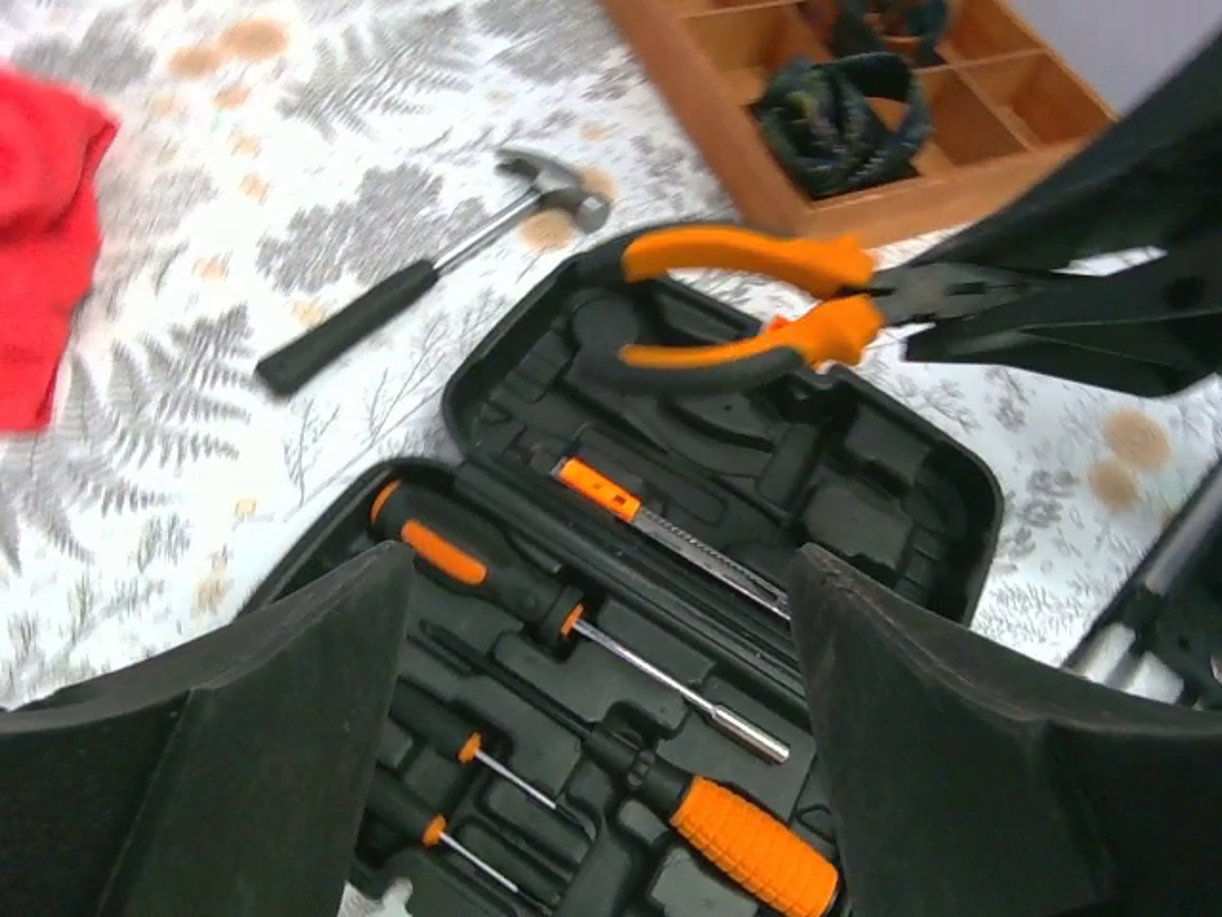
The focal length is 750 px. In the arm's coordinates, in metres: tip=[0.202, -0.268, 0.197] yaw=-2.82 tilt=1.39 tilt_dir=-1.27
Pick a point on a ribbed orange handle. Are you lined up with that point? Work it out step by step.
Ribbed orange handle: pixel (755, 841)
Where the gripper would land if it went straight down: (544, 714)
Offset right in the image ≈ 0.078 m
Offset up in the image ≈ -0.045 m
Image right, in the arm's axes = (cos(yaw), sin(yaw)) = (cos(-2.82), sin(-2.82)) = (-0.949, -0.316)
Image up, in the arm's axes = (-sin(yaw), cos(yaw)) = (0.316, -0.949)
Move = offset right * image right + offset up * image up = 0.078 * (-0.949, -0.316) + (-0.045) * (0.316, -0.949) = (-0.088, 0.018) m
Target = tip + move = (0.202, -0.268) + (-0.088, 0.018) = (0.114, -0.250) m
Length of the move = sqrt((-0.088)^2 + 0.018^2) = 0.090 m
Lined up (within 0.02 m)? 0.090 >= 0.02, so no
